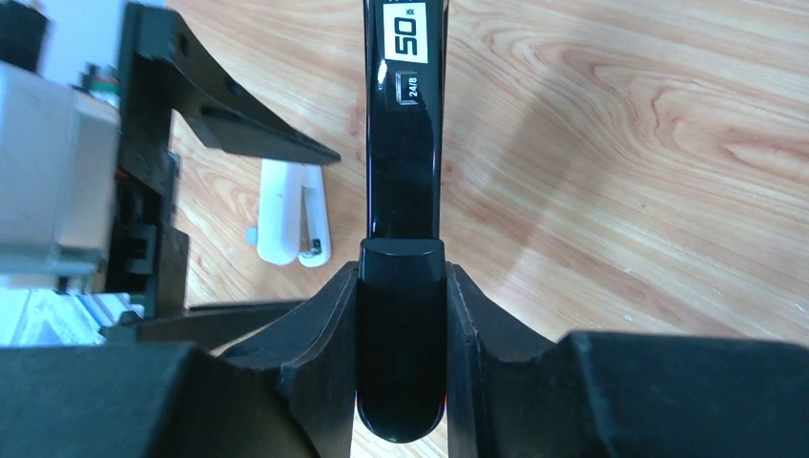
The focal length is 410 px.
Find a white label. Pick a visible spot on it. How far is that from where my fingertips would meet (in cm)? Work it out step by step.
Where the fingertips would meet: at (383, 276), depth ≈ 14.9 cm
White label: at (414, 40), depth ≈ 11.7 cm
Ahead = object depth − fingertip depth = 11.7 − 14.9 = -3.2 cm
Right of the fingertips ≈ 1.0 cm
Down from the fingertips ≈ -7.2 cm
Total distance = √(ahead² + right² + down²) = √((-3.2)² + 1.0² + (-7.2)²) = 7.9 cm
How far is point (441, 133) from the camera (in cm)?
12.1
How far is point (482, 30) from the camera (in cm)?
28.6
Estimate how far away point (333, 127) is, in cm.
34.1
